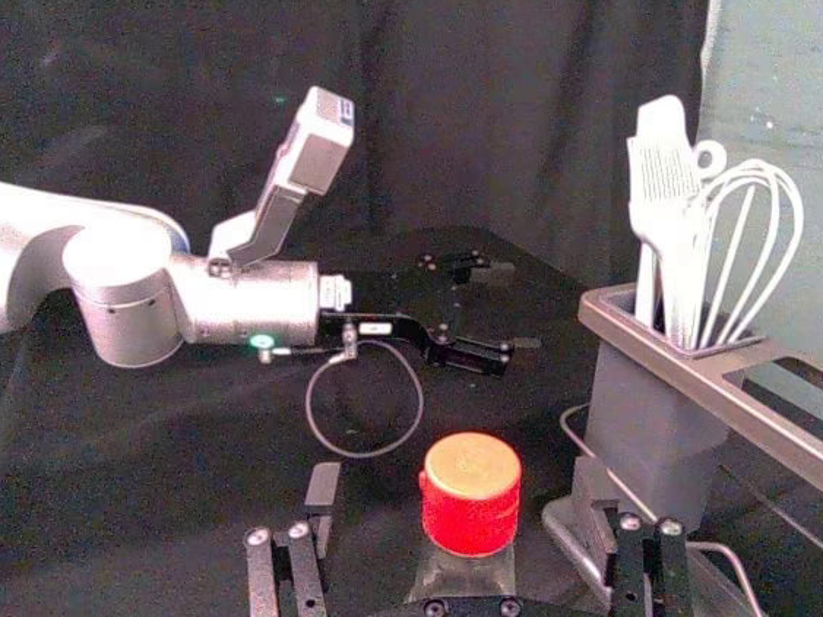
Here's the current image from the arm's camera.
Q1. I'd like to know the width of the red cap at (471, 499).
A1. That'd be about 2.9 cm.

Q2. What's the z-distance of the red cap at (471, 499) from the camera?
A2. It's about 15.9 cm away.

